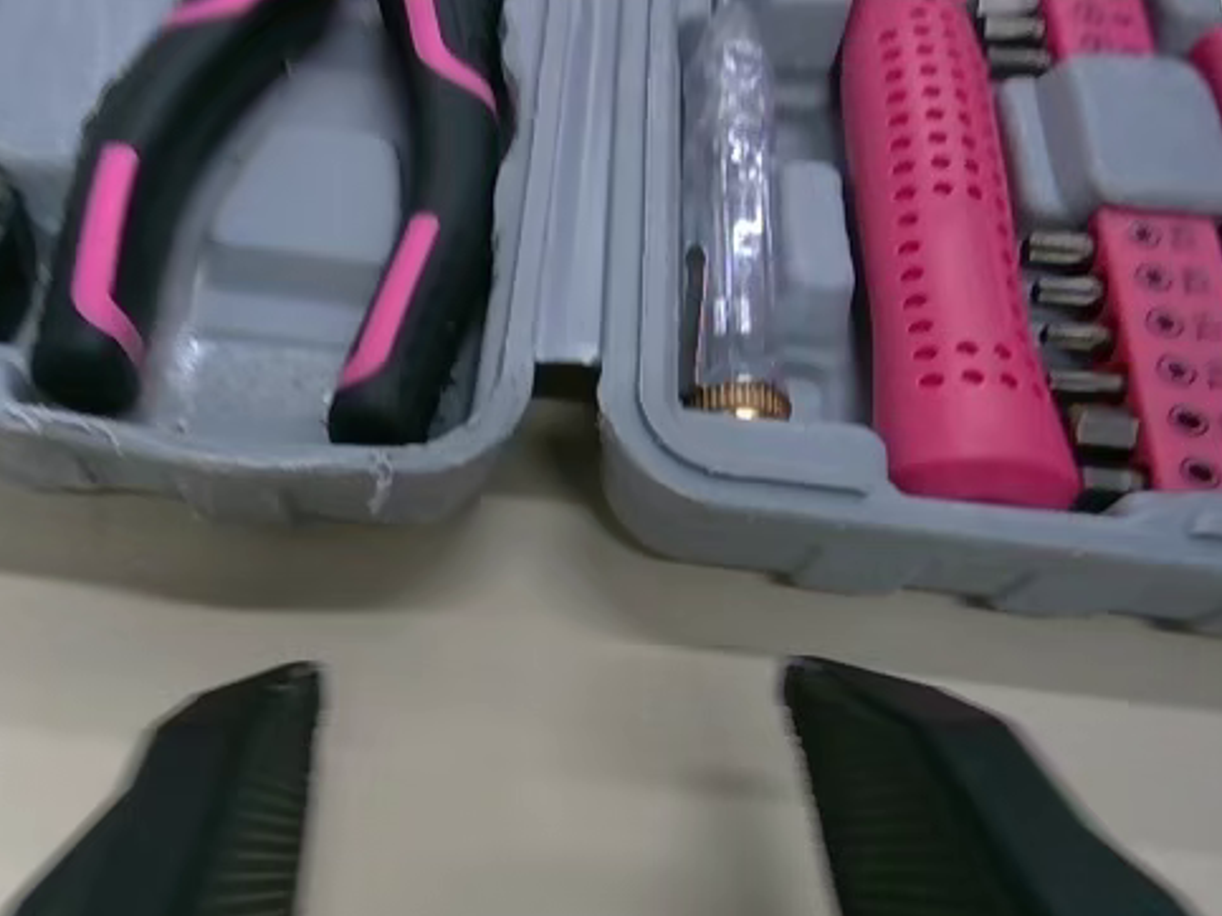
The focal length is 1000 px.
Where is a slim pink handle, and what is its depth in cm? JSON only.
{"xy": [967, 421], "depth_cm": 11.4}
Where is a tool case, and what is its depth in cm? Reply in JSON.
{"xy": [287, 236], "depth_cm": 12.8}
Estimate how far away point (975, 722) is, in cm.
8.2
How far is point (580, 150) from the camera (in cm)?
12.7
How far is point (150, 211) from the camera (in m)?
0.123
